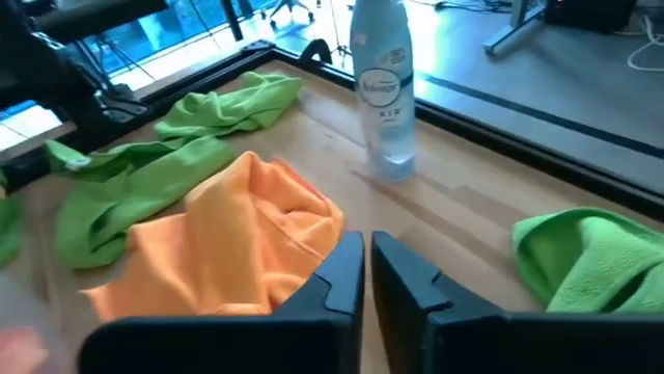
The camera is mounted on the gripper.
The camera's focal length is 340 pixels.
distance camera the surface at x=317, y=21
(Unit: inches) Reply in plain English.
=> The estimated depth of the surface at x=317, y=21 from the camera is 132.9 inches.
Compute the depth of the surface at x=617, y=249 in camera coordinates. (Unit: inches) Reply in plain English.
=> In camera coordinates, the surface at x=617, y=249 has a depth of 9.5 inches.
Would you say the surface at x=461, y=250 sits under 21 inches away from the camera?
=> yes
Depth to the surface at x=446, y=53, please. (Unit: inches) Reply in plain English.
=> The surface at x=446, y=53 appears at a camera distance of 98.9 inches.
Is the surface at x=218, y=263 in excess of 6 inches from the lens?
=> yes
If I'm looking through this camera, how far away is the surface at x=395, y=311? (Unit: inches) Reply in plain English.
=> Seen from the camera, the surface at x=395, y=311 lies at a depth of 3.1 inches.
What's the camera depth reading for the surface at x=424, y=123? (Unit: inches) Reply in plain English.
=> The surface at x=424, y=123 lies at roughly 19.0 inches from the camera.
